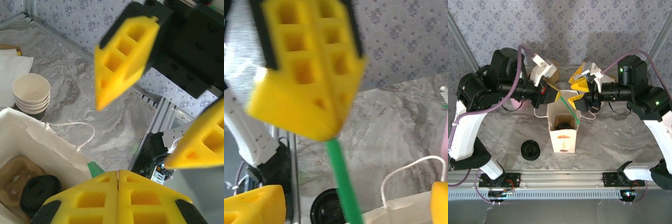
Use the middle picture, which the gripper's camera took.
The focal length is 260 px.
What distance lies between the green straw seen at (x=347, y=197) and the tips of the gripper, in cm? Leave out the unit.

3.6

